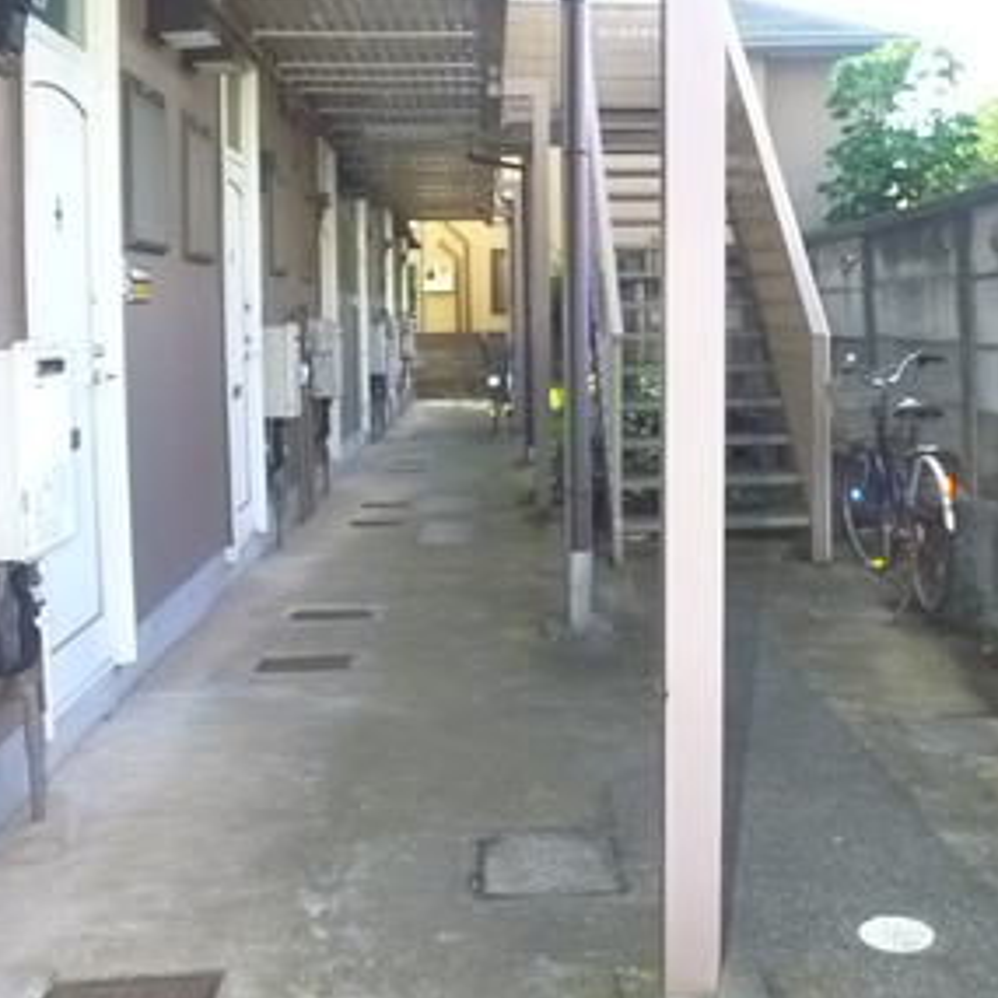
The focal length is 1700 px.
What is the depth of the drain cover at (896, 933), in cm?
342.2
